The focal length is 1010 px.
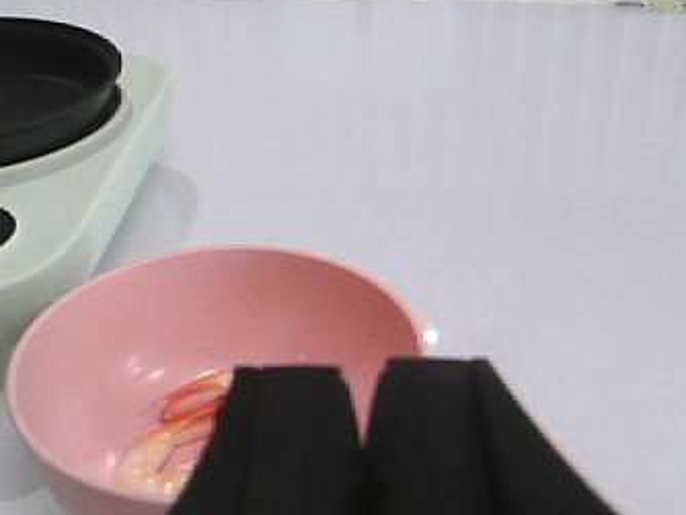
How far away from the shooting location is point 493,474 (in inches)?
3.64

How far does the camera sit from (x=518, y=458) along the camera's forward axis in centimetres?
9.2

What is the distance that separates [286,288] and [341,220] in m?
0.146

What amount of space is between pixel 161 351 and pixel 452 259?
17.3cm

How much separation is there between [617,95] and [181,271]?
1.338 feet

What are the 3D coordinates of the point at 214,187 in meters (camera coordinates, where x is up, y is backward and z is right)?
(0.039, -0.560, -0.071)

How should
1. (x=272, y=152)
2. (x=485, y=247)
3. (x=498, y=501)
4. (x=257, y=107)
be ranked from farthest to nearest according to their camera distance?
1. (x=257, y=107)
2. (x=272, y=152)
3. (x=485, y=247)
4. (x=498, y=501)

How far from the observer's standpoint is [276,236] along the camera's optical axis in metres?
0.515

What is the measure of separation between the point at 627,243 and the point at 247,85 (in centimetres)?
29.9

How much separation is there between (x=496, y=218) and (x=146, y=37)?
367mm

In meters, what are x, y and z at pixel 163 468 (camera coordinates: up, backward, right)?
(-0.071, -0.352, -0.061)

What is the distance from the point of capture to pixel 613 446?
0.385 metres

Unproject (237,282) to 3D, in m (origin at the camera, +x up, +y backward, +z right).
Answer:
(-0.009, -0.387, -0.040)

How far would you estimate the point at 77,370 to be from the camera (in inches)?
13.84

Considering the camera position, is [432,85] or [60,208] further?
[432,85]

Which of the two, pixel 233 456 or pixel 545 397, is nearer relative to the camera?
pixel 233 456

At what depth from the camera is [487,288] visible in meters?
0.476

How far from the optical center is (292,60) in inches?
28.95

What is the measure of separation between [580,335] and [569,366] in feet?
0.077

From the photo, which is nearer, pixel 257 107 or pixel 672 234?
pixel 672 234

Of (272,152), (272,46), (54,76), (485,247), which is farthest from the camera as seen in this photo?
(272,46)

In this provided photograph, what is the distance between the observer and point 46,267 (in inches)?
14.95

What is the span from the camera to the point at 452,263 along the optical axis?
49.4cm
